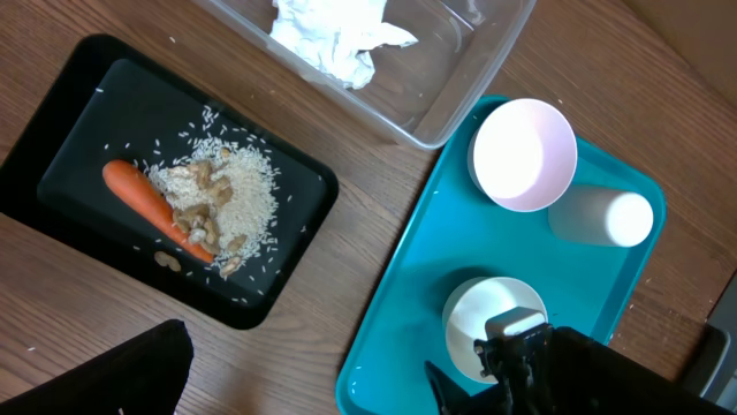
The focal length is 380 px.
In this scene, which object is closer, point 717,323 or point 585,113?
point 585,113

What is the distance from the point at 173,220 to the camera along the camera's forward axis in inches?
14.67

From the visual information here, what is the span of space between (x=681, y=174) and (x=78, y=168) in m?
0.712

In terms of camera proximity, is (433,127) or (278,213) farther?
(278,213)

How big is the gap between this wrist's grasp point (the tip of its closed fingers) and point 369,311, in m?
0.339

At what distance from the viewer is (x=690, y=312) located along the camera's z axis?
0.508 m

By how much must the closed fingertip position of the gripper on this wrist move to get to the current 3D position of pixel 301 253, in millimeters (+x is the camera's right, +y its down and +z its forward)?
(-76, 15, 315)

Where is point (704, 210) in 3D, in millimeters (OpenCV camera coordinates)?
(449, 2, 499)

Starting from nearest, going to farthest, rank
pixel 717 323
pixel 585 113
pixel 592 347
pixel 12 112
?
pixel 592 347, pixel 12 112, pixel 585 113, pixel 717 323

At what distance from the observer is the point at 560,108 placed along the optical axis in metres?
0.453

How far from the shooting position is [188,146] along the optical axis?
15.05 inches

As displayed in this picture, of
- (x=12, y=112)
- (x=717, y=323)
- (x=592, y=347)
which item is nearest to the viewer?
(x=592, y=347)

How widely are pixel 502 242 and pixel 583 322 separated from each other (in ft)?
0.517

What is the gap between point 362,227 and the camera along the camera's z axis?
0.423 metres

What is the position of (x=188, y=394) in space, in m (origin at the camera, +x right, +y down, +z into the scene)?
(-0.201, 0.204, 0.408)

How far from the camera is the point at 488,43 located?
1.213ft

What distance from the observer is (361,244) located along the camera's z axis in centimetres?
42.5

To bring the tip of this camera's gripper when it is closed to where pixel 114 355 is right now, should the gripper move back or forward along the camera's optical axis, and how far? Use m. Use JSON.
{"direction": "back", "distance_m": 0.025}

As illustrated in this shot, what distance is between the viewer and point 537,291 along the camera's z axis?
46.4cm

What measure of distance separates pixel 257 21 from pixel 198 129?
0.127 meters

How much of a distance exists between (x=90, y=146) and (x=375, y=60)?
1.003 ft

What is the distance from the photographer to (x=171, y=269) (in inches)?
15.39

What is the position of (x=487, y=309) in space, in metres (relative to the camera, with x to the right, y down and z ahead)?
(0.134, 0.116, 0.430)

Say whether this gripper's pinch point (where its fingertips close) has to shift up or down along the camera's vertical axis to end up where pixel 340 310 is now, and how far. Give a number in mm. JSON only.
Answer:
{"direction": "down", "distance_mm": 82}

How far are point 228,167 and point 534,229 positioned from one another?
0.363 metres

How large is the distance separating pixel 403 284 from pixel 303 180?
0.165m

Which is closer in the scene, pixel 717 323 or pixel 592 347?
pixel 592 347
